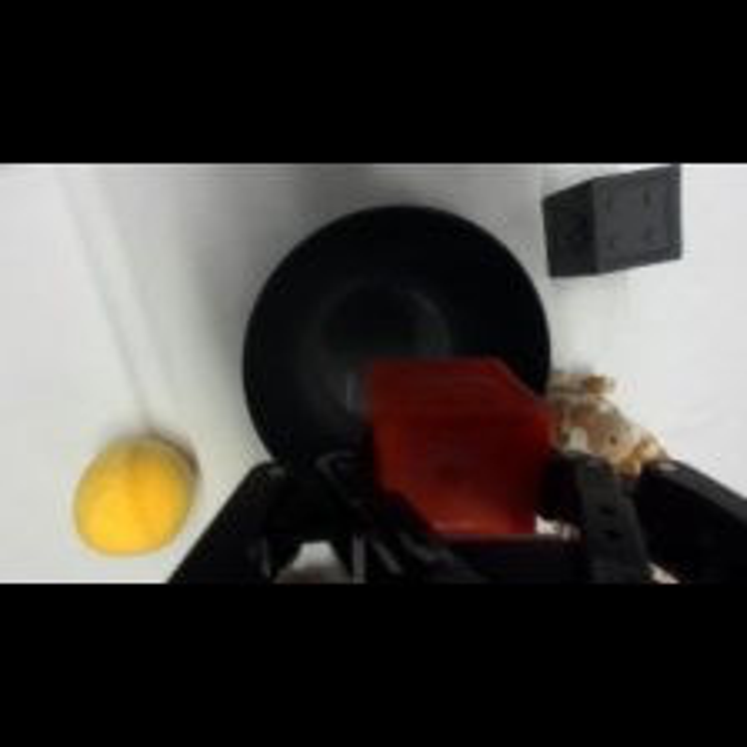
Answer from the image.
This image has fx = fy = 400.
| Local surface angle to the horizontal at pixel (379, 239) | 66 degrees |
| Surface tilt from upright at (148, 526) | 65 degrees |
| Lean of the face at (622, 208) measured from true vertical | 87 degrees |
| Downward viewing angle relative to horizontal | 79 degrees |
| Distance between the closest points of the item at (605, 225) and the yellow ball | 27.7 cm |
